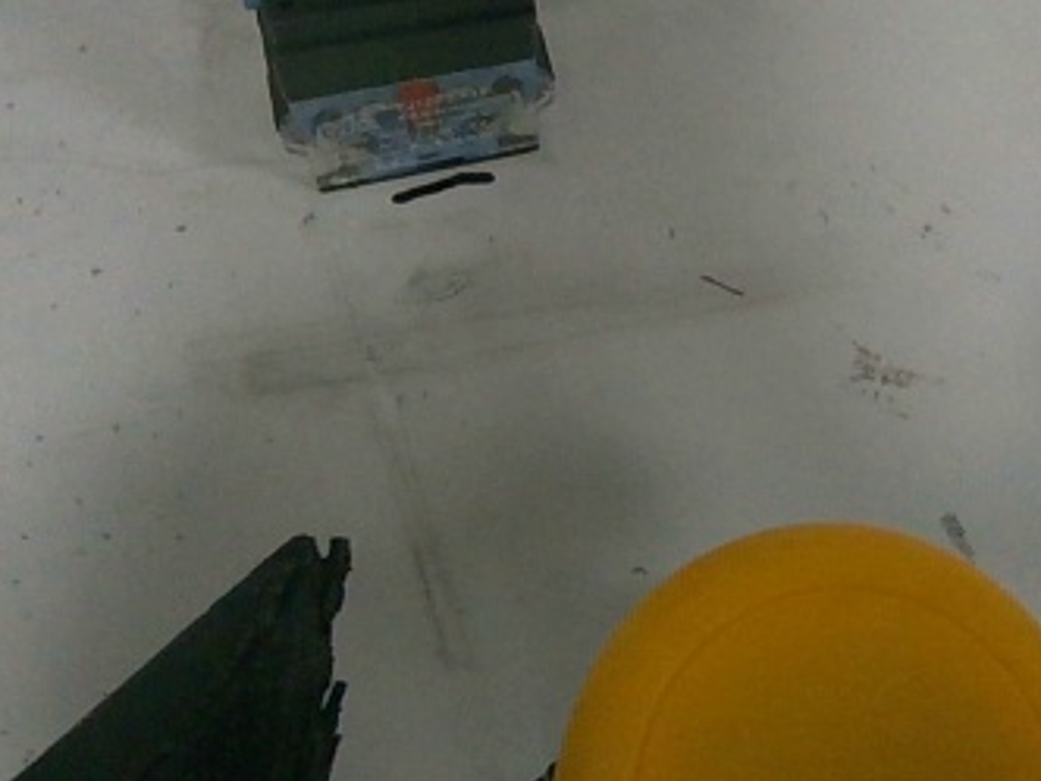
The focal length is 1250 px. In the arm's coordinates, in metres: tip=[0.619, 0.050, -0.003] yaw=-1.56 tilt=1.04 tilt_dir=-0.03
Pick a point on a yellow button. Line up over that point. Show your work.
Yellow button: at (829, 766)
Spot straight below the gripper: (799, 539)
Gap right in the image ≈ 0.000 m
Gap up in the image ≈ -0.018 m
Image right, in the arm's axes = (cos(yaw), sin(yaw)) = (cos(-1.56), sin(-1.56)) = (0.011, -1.000)
Image up, in the arm's axes = (-sin(yaw), cos(yaw)) = (1.000, 0.011)
Move = gap right × image right + gap up × image up = 0.000 × (0.011, -1.000) + (-0.018) × (1.000, 0.011) = (-0.018, 0.000) m
Target = tip + move = (0.619, 0.050) + (-0.018, 0.000) = (0.601, 0.050) m
Distance to move = √((-0.018)² + 0.000²) = 0.018 m
Lined up already (within 0.02 m)? 0.018 < 0.02, so yes
